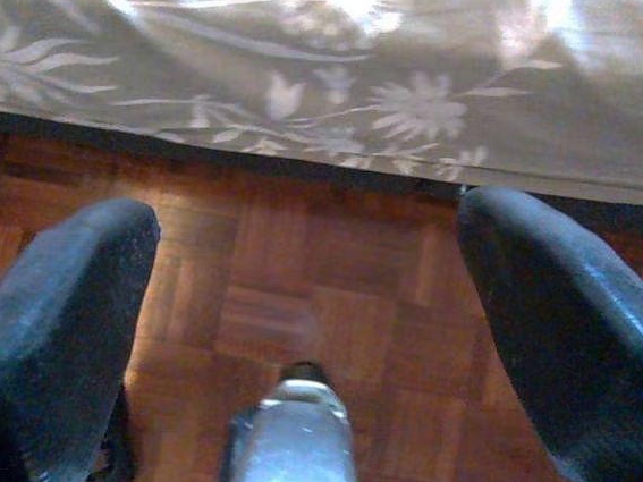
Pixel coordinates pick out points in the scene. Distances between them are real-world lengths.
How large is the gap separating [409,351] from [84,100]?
538mm

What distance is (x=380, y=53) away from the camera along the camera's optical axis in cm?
33.8

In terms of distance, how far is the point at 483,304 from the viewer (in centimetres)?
9.4

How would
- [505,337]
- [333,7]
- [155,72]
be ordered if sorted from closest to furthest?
1. [505,337]
2. [333,7]
3. [155,72]

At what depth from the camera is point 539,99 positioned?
0.365 m

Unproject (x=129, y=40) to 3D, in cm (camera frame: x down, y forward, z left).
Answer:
(-15.6, 35.0, 14.9)

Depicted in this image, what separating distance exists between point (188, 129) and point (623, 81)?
38.2 cm

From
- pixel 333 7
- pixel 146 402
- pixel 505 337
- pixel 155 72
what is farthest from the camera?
pixel 146 402

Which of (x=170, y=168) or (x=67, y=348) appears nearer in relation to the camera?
(x=67, y=348)

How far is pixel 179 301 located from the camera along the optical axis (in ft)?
2.236

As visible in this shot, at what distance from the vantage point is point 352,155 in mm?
484

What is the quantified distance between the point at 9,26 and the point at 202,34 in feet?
0.512

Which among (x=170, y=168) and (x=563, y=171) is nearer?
(x=563, y=171)

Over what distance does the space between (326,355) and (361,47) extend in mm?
475

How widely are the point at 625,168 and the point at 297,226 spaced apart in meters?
0.413

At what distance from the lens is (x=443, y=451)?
2.261 feet

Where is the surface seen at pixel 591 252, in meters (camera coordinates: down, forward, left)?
(0.002, 0.069, -0.040)

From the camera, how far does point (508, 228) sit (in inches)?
3.28

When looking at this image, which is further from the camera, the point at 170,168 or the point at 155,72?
the point at 170,168

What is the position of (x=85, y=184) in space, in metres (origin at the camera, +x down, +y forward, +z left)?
(-0.086, 0.684, 0.360)

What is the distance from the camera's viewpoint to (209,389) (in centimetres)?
67.6

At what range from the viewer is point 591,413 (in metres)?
0.065

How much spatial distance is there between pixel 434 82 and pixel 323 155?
15.9cm
